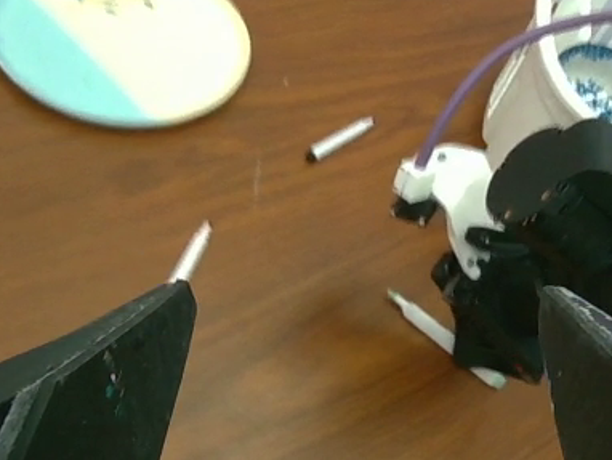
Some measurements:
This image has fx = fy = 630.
Find the distance between the gripped pen at column 423, row 324 and pixel column 492, row 441.
a. 2.1 in
b. 3.9 in
b
What's the range from the camera to pixel column 492, row 441?
a. 17.8 in
b. 11.5 in
a
What's the distance to the gripped pen at column 423, row 324 from the camera position?
a. 13.6 in
b. 26.8 in
c. 19.1 in
d. 37.6 in
c
Do you think pixel column 173, row 290 or pixel column 508, row 162 is closer to the camera?
a. pixel column 173, row 290
b. pixel column 508, row 162
a
So how far is pixel column 447, row 298 from pixel column 561, row 279?
a. 3.1 in
b. 0.5 in
c. 1.7 in
d. 0.9 in
a
7 in: is pixel column 447, row 298 farther than that from the camera?
a. Yes
b. No
a
I want to know how far pixel column 561, row 279 is from the camera.
a. 6.3 in
b. 12.2 in
b
